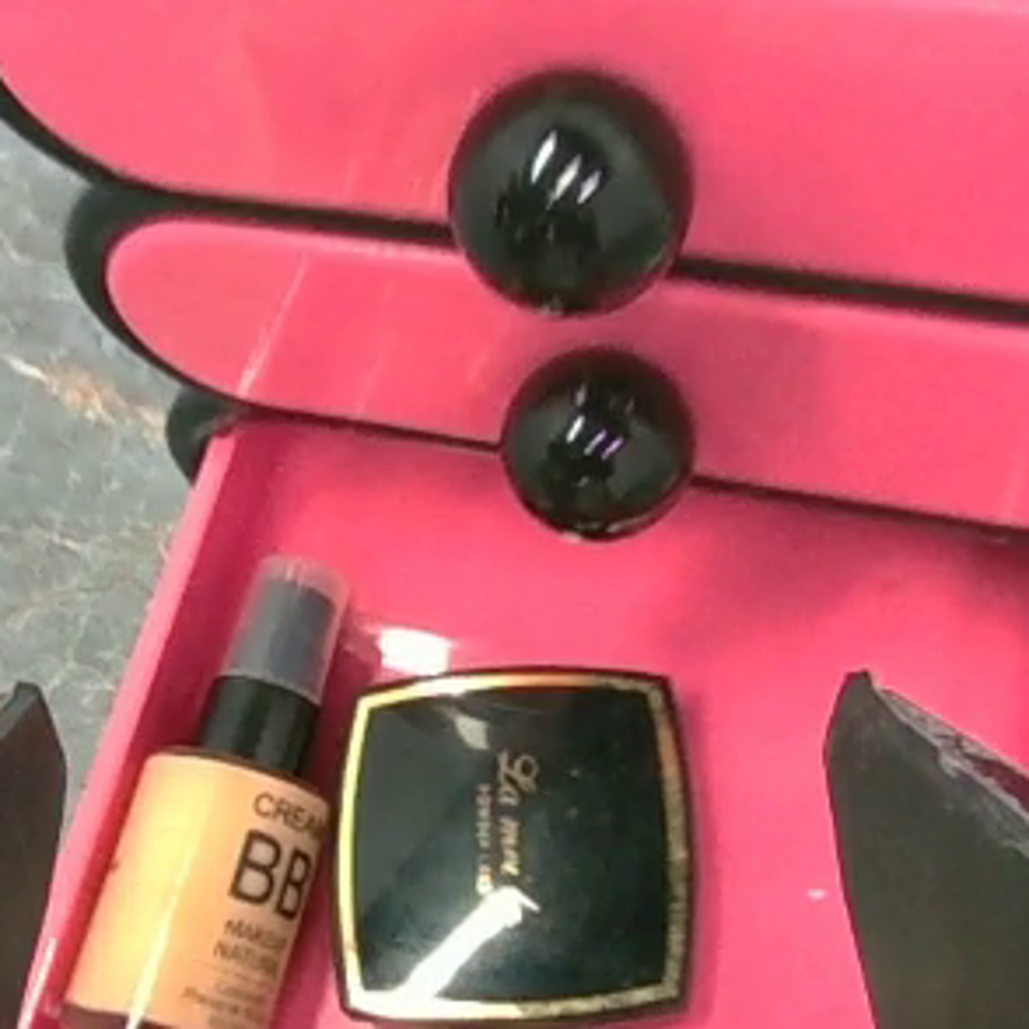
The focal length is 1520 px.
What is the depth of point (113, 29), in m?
0.20
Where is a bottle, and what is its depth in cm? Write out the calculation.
Location: (222, 834)
Edges: (138, 781), (326, 838)
Size in the image = √((326 − 138)² + (838 − 781)²) = 196 px
True size ≈ 3.6 cm
Distance = focal length × true size / size in the image = 1520 × 3.6 / 196 = 27.9 cm
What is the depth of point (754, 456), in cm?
25.2
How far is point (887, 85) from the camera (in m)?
0.18
